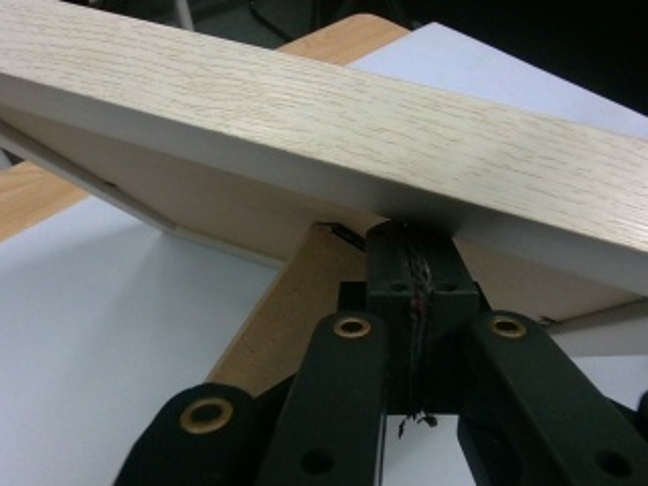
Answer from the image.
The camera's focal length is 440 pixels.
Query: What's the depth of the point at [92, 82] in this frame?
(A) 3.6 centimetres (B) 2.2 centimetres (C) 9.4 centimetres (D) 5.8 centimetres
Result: (C) 9.4 centimetres
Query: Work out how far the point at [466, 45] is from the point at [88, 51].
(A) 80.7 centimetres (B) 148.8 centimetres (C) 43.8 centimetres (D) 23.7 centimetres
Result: (C) 43.8 centimetres
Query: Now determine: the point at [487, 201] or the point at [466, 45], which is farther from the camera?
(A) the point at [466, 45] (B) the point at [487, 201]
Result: (A) the point at [466, 45]
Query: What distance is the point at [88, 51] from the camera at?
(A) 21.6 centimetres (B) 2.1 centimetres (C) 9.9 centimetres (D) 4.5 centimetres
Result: (C) 9.9 centimetres
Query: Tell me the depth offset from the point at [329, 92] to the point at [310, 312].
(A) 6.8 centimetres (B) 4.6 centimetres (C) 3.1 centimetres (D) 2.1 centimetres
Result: (A) 6.8 centimetres
